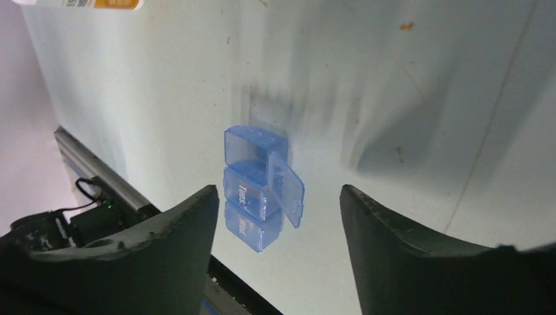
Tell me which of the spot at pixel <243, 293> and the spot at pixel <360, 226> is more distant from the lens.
the spot at pixel <243, 293>
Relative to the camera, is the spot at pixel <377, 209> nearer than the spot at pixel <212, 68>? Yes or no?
yes
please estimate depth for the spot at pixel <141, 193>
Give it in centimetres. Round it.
38 centimetres
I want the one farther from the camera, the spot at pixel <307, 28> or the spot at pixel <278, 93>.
the spot at pixel <278, 93>
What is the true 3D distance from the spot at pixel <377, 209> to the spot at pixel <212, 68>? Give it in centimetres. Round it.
15 centimetres
